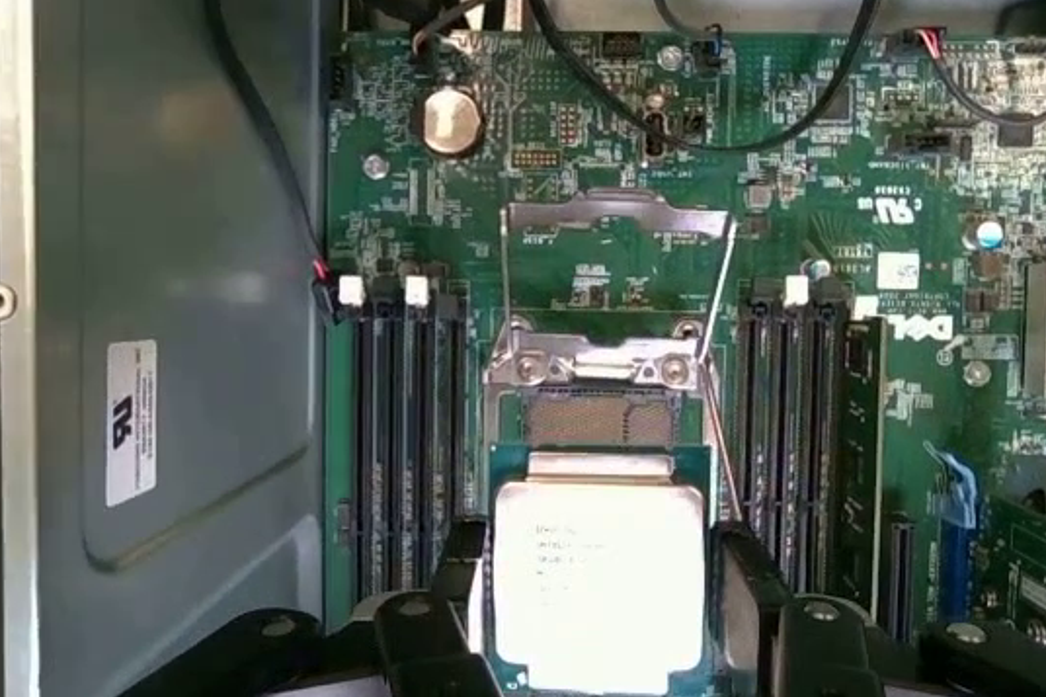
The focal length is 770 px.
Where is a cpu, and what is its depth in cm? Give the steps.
Location: (600, 576)
Edge pixels: (599, 453), (599, 694)
Size in pixels = 694 - 453 = 241 px
Real size: about 4.4 cm
Depth = focal length * real size / size in pixels = 770 * 4.4 / 241 = 14.1 cm
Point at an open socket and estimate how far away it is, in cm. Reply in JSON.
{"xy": [588, 412], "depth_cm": 24.5}
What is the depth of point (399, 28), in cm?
26.0
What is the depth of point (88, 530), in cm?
13.2
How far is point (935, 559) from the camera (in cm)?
24.8
